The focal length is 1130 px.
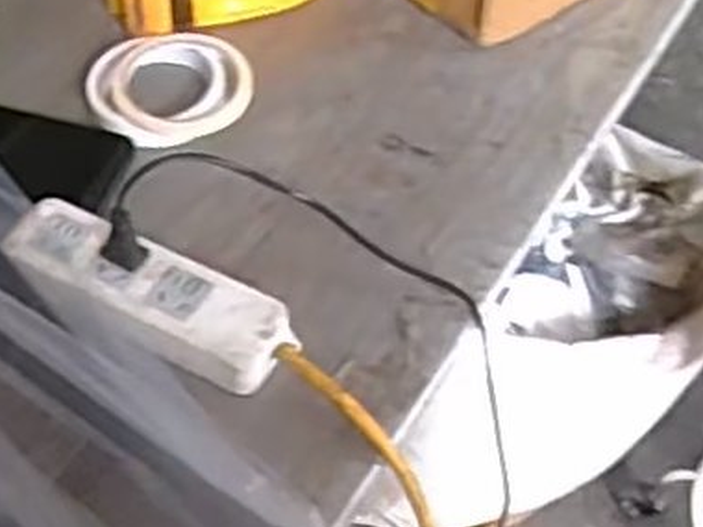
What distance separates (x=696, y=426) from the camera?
4.746 ft

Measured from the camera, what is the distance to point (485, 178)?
0.718 metres

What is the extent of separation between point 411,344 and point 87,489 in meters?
0.193

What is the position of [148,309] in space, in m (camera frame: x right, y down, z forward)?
(-0.111, 0.026, 0.611)

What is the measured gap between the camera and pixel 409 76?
77.3 centimetres

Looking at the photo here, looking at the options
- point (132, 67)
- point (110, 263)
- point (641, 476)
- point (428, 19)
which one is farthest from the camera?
point (641, 476)

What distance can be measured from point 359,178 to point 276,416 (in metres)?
0.177

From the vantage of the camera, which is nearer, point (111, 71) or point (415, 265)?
point (415, 265)

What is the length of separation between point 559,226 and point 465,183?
0.527 m

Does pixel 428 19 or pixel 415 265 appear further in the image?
pixel 428 19

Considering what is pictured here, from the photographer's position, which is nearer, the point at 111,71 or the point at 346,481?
the point at 346,481

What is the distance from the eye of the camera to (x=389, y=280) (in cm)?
66.9

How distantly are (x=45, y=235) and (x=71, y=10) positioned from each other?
24.0 centimetres

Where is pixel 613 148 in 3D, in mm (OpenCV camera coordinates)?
(276, -125, 1263)

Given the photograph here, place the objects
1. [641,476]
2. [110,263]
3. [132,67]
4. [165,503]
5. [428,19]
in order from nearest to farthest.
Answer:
1. [165,503]
2. [110,263]
3. [132,67]
4. [428,19]
5. [641,476]

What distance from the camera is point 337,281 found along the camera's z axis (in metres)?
0.665

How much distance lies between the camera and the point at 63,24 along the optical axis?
79.4cm

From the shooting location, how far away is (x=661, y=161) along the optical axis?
1.240 meters

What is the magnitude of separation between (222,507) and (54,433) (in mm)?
113

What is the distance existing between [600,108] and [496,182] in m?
0.093

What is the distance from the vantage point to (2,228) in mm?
636

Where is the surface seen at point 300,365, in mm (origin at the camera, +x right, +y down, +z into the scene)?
(-28, 54, 610)

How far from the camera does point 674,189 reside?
121.2 cm
